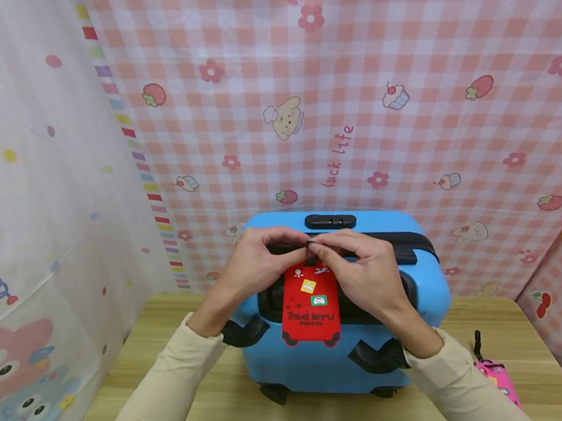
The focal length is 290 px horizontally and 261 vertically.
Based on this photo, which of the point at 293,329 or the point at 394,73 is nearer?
the point at 293,329

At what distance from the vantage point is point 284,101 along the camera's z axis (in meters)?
0.47

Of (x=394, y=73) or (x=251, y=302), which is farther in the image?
(x=394, y=73)

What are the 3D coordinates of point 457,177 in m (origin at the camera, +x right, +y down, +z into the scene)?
(0.334, -0.069, 0.542)

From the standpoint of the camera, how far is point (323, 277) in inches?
14.53

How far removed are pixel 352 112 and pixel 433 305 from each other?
0.35 meters

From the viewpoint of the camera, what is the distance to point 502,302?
0.75 m

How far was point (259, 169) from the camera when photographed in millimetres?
554

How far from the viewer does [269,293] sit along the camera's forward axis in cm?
37.4

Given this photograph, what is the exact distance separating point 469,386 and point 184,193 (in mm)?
552

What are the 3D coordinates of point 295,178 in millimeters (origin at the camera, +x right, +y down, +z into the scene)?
(28, -70, 580)

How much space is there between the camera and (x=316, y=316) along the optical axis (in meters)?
0.34

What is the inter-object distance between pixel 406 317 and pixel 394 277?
4.6 centimetres

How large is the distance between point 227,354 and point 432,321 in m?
0.46

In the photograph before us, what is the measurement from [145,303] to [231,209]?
430 mm

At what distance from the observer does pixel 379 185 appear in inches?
22.30

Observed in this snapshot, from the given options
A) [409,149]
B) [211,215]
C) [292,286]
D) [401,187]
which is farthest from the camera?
[211,215]

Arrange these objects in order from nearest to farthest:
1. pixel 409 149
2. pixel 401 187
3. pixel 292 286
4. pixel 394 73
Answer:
pixel 292 286 → pixel 394 73 → pixel 409 149 → pixel 401 187

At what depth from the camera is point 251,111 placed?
0.48 m

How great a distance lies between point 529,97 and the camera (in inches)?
17.10

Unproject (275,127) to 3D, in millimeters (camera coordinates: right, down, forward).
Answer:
(-8, -156, 494)

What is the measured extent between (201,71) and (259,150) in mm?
161

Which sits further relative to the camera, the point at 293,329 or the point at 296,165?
the point at 296,165
